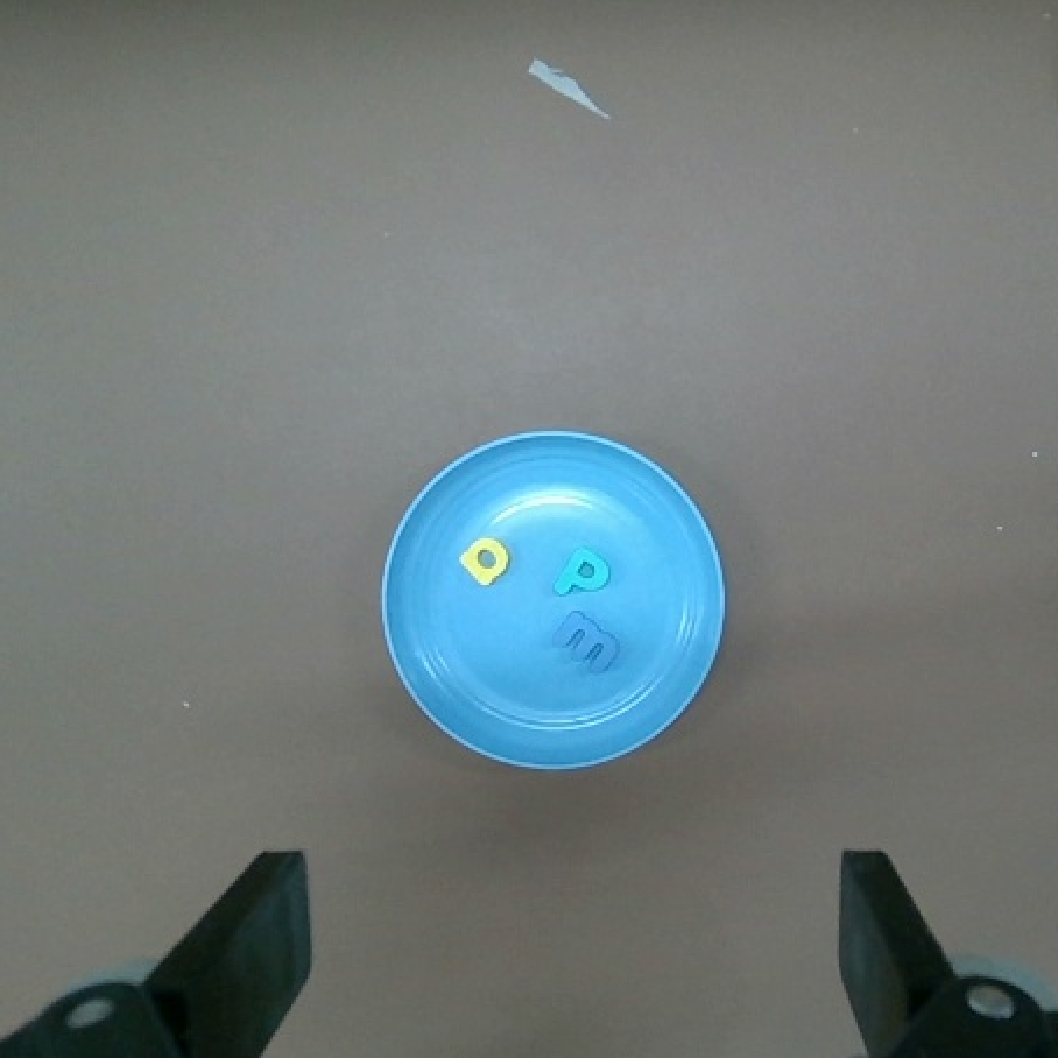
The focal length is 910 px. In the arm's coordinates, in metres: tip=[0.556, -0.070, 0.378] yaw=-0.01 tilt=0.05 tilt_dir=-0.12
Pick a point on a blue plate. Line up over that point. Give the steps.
Blue plate: at (551, 576)
Going straight down, the gripper lands at: (583, 576)
Gap right in the image ≈ -0.019 m
Gap up in the image ≈ -0.001 m
Image right, in the arm's axes = (cos(yaw), sin(yaw)) = (cos(-0.01), sin(-0.01)) = (1.000, -0.010)
Image up, in the arm's axes = (-sin(yaw), cos(yaw)) = (0.010, 1.000)
Move = gap right × image right + gap up × image up = -0.019 × (1.000, -0.010) + (-0.001) × (0.010, 1.000) = (-0.019, -0.001) m
New position = tip + move = (0.556, -0.070) + (-0.019, -0.001) = (0.537, -0.071) m
Length of the move = √((-0.019)² + (-0.001)²) = 0.019 m
Lined up before the move (within 0.02 m)? 0.019 < 0.02, so yes
